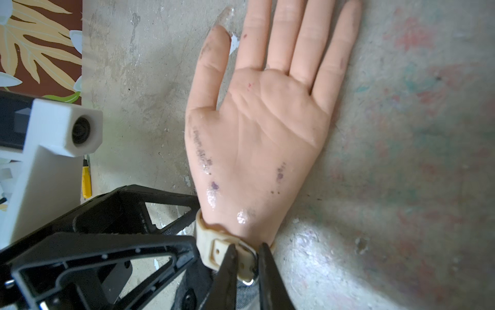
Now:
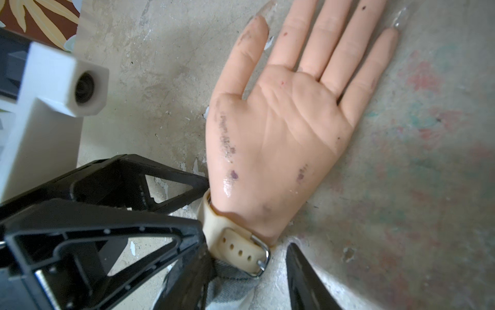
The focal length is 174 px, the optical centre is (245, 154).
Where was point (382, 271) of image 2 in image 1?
[401, 259]
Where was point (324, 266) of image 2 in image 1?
[339, 261]
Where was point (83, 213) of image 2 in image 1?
[84, 245]
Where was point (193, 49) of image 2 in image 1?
[178, 63]
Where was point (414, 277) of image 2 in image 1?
[440, 262]
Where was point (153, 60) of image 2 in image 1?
[146, 82]
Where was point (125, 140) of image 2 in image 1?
[134, 164]
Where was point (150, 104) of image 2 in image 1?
[150, 125]
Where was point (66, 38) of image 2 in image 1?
[75, 80]
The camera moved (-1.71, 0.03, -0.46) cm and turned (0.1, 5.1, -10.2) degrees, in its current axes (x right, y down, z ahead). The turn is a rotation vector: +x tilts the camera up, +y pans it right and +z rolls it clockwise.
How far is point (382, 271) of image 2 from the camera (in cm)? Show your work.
Same point in image 1: (401, 259)
Lens distortion: small, but non-square pixels can throw off triangulation
Estimated depth: about 10.1 cm
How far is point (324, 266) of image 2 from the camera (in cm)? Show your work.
Same point in image 1: (339, 261)
Lens distortion: small, but non-square pixels can throw off triangulation
Estimated depth: about 11.6 cm
